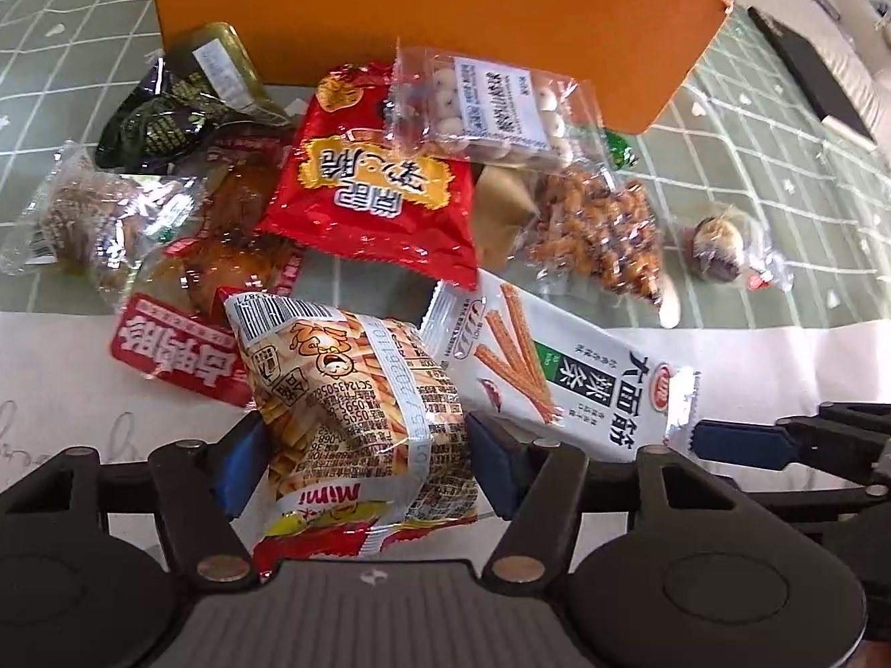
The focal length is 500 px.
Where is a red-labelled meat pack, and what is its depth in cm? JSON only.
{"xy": [182, 357], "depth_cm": 18.2}
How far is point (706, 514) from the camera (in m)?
0.062
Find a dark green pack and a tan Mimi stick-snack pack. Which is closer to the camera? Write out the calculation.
Dark green pack: pixel (168, 124), depth ≈ 20.5 cm
Tan Mimi stick-snack pack: pixel (355, 391), depth ≈ 12.3 cm
Compare the depths: 12.3 < 20.5
Closer: tan Mimi stick-snack pack
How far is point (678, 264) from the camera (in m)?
0.244
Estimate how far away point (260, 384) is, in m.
0.131
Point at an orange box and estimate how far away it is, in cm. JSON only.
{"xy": [438, 7], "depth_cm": 21.0}
